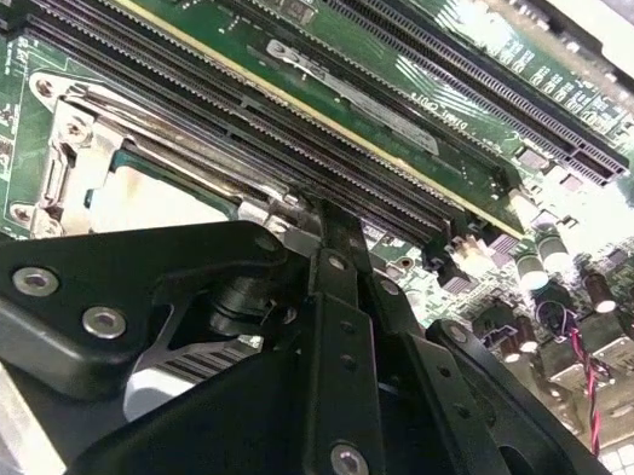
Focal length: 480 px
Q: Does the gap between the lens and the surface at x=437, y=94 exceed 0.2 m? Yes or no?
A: No.
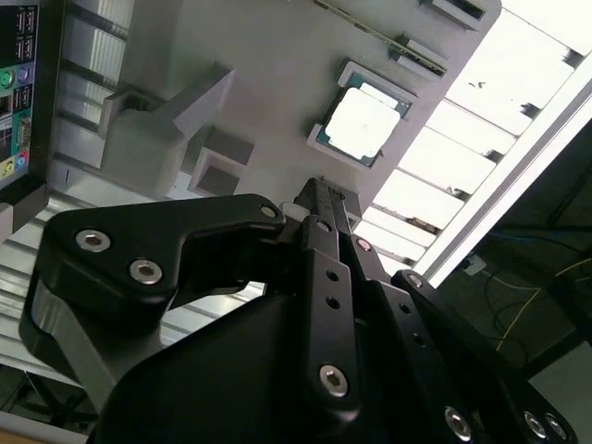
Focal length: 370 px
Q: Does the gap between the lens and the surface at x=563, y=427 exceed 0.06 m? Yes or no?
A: Yes.
